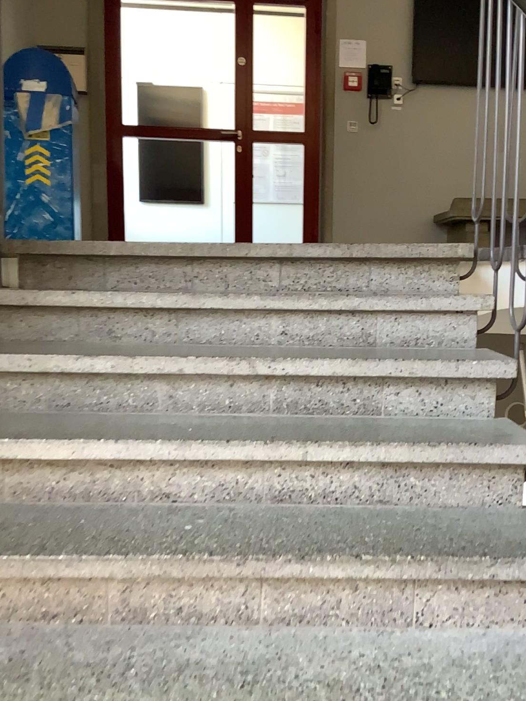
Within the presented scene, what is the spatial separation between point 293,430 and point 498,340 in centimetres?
75

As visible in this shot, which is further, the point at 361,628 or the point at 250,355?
the point at 250,355

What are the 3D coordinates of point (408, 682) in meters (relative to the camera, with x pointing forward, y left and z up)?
(1.31, -0.25, -0.58)

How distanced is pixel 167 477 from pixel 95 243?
1162mm

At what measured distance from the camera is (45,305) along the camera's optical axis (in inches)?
99.0

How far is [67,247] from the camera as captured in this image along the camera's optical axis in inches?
107

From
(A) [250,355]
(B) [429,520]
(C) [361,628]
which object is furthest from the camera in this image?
(A) [250,355]

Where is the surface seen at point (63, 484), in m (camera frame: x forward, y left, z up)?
(1.85, 0.48, -0.32)

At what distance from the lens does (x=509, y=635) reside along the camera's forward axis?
1.47m

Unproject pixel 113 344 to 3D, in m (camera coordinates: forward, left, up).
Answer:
(2.32, 0.45, 0.02)

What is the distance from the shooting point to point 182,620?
151 cm

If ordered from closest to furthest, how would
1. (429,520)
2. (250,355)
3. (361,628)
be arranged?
(361,628) → (429,520) → (250,355)

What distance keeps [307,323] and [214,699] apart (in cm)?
134

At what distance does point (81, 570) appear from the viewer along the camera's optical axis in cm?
152

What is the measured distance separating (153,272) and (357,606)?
4.90 feet

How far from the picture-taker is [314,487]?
1.81 m

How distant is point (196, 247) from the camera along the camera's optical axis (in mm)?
2664

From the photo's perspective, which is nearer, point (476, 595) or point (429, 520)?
point (476, 595)

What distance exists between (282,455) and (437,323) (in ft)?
2.75

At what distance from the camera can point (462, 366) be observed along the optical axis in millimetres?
2179

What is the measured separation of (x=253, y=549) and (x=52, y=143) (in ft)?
11.1

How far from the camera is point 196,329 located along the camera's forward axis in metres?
2.38
